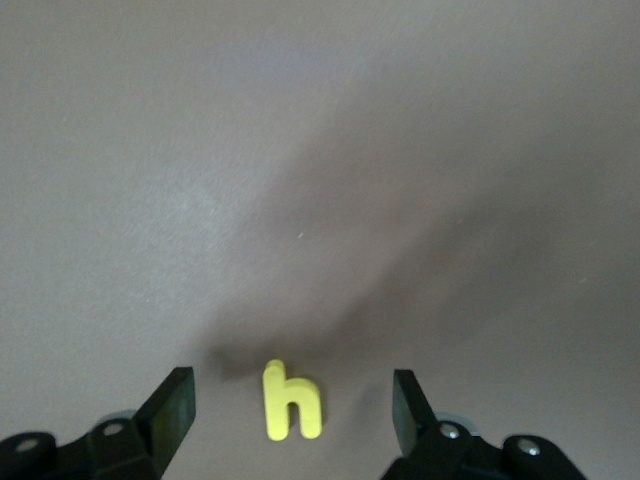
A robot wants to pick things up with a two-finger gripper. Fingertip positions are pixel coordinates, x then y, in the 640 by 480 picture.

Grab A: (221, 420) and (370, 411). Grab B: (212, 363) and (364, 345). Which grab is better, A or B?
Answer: A

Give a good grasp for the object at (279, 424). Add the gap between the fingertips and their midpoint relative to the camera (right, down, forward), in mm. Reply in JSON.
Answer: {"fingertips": [[240, 397], [344, 393]], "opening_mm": 46, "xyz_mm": [-13, 68, 169]}

